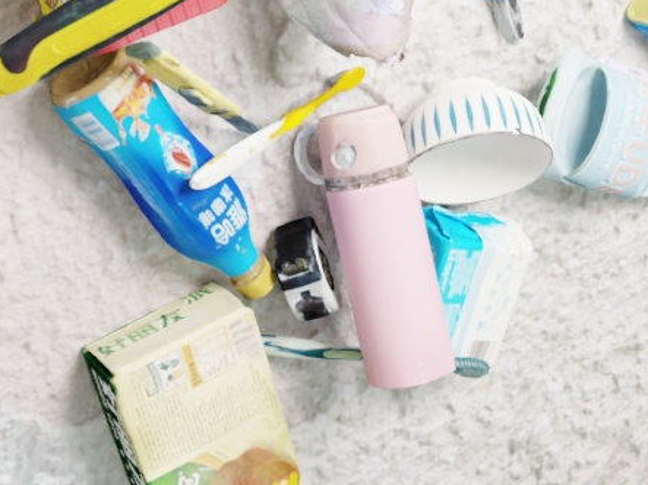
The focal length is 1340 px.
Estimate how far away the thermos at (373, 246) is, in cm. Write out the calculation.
Edges: (340, 112), (414, 386)
Real span across the line of sight ≈ 20.5 cm
Span in the image = √((414 - 340)² + (386 - 112)²) = 284 px
Depth = focal length × real span / span in the image = 1340 × 20.5 / 284 = 96.7 cm
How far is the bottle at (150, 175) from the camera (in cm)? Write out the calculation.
Edges: (73, 64), (268, 294)
Real span across the line of sight ≈ 20.5 cm
Span in the image = √((268 - 73)² + (294 - 64)²) = 302 px
Depth = focal length × real span / span in the image = 1340 × 20.5 / 302 = 91.0 cm
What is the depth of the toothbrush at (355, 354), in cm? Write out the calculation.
Edges: (263, 344), (489, 369)
Real span across the line of sight ≈ 17.1 cm
Span in the image = √((489 - 263)² + (369 - 344)²) = 227 px
Depth = focal length × real span / span in the image = 1340 × 17.1 / 227 = 100.9 cm
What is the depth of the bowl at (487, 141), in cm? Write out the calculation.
Edges: (406, 142), (549, 142)
Real span across the line of sight ≈ 10.8 cm
Span in the image = 549 - 406 = 143 px
Depth = focal length × real span / span in the image = 1340 × 10.8 / 143 = 101.2 cm
